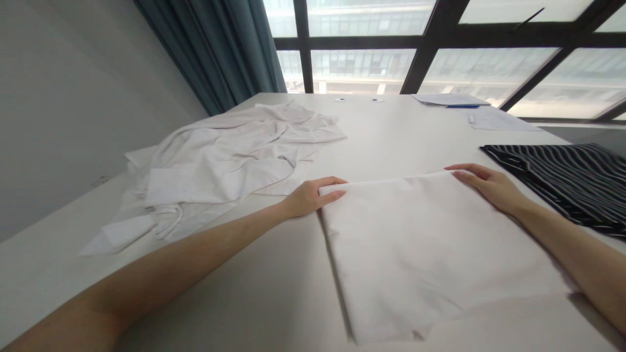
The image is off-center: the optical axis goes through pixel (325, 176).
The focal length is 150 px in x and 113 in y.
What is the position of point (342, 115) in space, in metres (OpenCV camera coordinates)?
(0.069, -0.332, 0.630)

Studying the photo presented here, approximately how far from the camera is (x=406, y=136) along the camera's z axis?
0.515 m

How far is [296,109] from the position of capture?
0.538 m

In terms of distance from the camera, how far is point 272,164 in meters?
0.364

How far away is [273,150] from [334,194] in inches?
9.37

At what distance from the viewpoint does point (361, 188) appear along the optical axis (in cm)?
28.5

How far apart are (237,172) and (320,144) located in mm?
240

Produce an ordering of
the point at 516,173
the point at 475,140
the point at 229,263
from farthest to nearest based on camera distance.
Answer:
the point at 475,140 > the point at 516,173 > the point at 229,263

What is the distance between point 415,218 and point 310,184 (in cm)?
18.7

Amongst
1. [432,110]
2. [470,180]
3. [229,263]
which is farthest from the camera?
[432,110]

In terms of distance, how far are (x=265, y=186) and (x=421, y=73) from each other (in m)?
1.469

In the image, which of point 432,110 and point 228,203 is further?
point 432,110

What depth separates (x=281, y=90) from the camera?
1119 mm

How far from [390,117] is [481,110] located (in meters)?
0.416

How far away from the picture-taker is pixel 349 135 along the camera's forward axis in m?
0.511

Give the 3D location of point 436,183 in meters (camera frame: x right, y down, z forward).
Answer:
(0.213, 0.019, 0.293)

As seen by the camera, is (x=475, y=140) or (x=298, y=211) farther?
(x=475, y=140)

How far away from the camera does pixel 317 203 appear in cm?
24.5

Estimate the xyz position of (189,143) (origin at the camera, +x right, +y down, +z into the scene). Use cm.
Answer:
(-30.5, -9.6, 34.3)

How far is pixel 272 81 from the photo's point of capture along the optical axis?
3.406 ft

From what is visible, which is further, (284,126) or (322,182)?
(284,126)

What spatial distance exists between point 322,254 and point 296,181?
0.642ft

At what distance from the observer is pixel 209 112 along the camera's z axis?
48.05 inches
